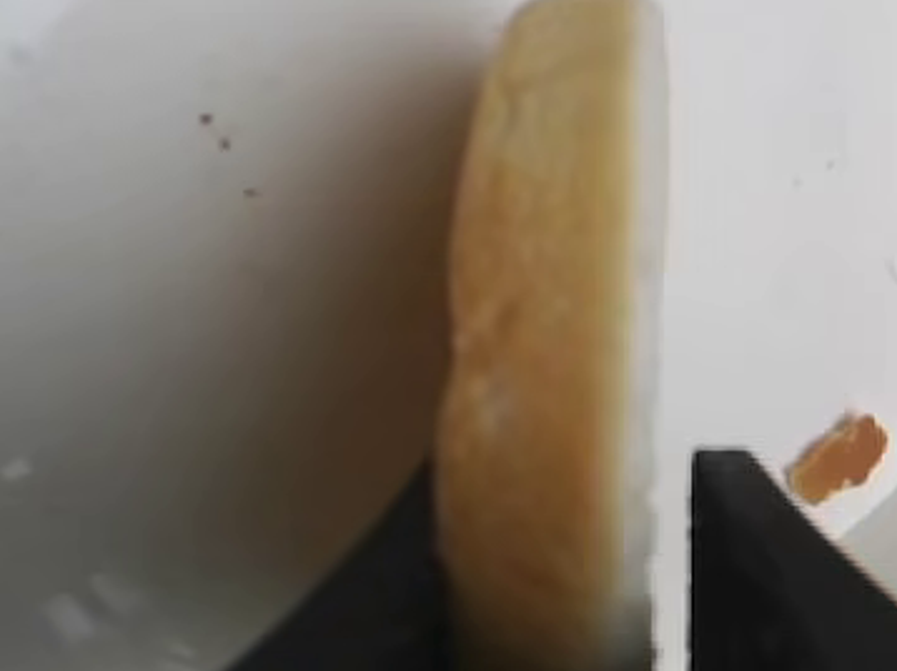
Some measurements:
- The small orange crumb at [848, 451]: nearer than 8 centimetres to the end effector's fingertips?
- no
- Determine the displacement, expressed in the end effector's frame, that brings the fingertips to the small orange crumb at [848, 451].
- right by 5.0 centimetres, then down by 5.1 centimetres, then forward by 10.3 centimetres
